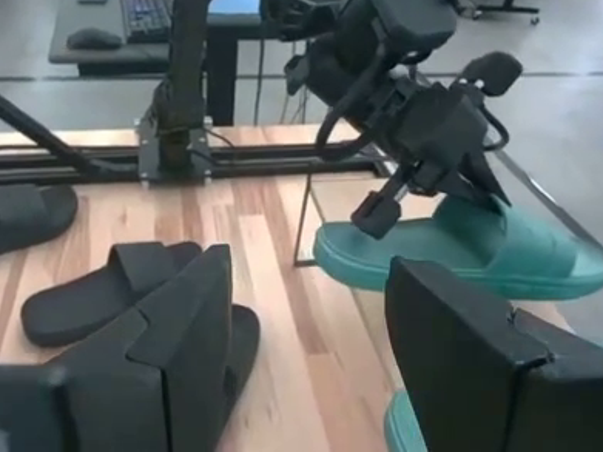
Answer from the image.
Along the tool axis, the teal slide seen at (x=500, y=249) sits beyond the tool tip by 27.1 centimetres.
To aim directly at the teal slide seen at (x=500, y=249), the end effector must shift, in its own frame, down.
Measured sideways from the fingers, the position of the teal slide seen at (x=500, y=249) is 18.8 centimetres to the right.
